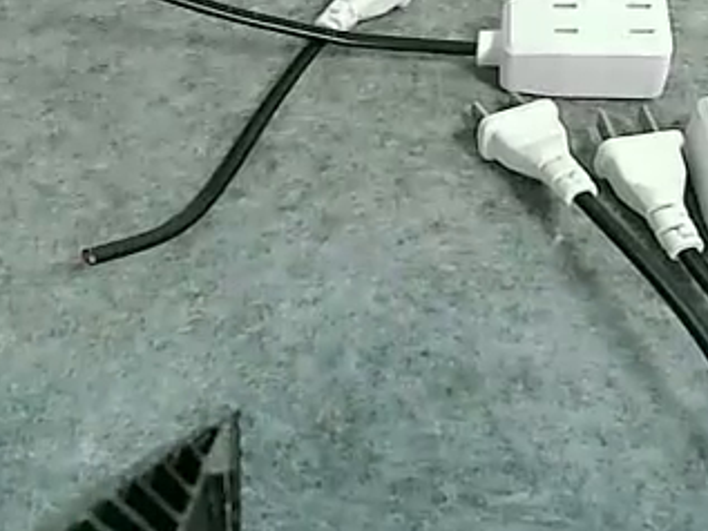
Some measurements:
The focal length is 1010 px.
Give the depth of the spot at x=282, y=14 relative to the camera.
34.3 cm
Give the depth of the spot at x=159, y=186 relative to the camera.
29.1 cm
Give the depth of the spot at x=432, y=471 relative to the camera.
23.9 cm
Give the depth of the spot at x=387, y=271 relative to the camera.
27.6 cm
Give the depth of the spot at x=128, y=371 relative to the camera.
25.1 cm
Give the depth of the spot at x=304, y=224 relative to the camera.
28.5 cm
